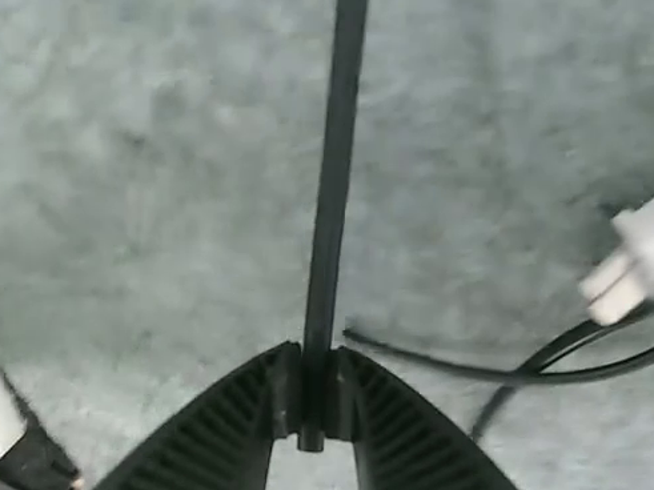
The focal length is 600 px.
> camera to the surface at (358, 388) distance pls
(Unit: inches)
4.5
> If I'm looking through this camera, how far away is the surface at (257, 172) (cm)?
15.9
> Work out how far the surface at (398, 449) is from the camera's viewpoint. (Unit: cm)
9.8
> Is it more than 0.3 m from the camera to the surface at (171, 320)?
no
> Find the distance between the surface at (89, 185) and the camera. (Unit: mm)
172
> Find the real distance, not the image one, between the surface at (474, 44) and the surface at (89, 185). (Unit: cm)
11.0
